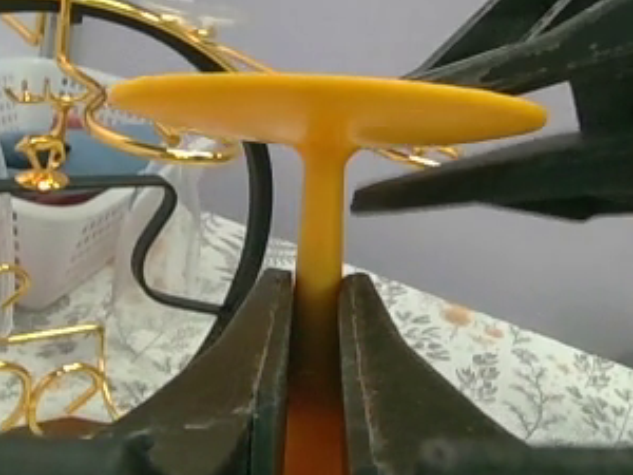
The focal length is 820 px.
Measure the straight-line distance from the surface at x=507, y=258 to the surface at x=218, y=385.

77.8 centimetres.

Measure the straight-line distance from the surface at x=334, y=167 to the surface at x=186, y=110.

3.0 centimetres.

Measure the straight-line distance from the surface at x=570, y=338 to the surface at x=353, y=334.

78.7 centimetres.

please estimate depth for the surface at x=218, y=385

9.4 centimetres.

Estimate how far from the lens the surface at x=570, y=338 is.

84.9 centimetres.

